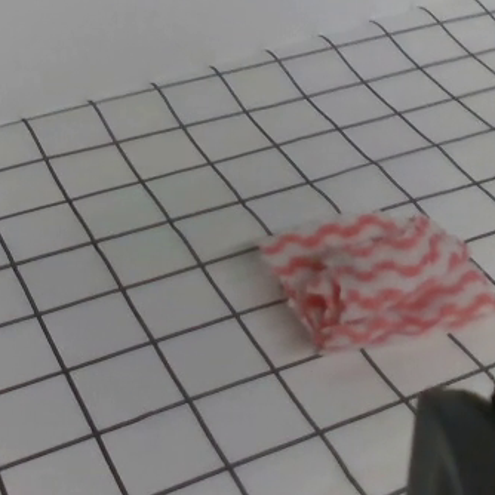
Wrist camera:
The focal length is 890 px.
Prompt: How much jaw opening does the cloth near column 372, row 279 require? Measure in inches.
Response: To fit around the cloth near column 372, row 279, the fingers should spread 4.1 in.

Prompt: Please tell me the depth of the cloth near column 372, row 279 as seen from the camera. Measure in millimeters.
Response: The camera is separated from the cloth near column 372, row 279 by 488 mm.

